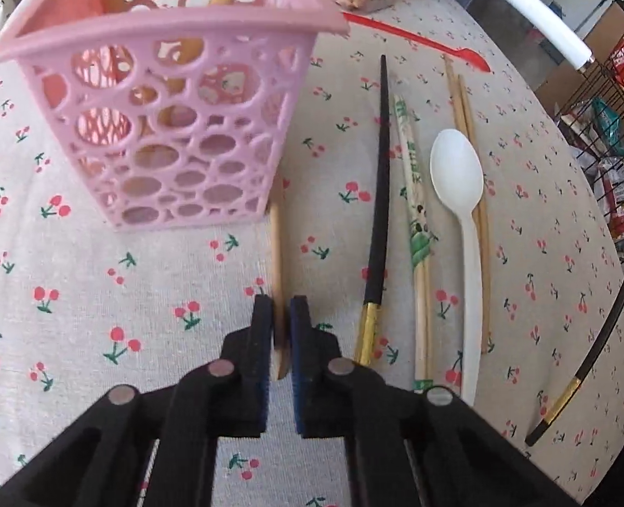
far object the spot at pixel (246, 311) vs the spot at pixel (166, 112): spot at pixel (246, 311)
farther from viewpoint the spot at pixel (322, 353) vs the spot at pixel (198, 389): spot at pixel (322, 353)
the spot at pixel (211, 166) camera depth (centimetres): 9.3
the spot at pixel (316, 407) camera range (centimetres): 7.3
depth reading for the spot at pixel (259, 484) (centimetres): 10.2
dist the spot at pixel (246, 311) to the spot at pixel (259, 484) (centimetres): 7.4
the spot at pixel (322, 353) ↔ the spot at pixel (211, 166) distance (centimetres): 6.6
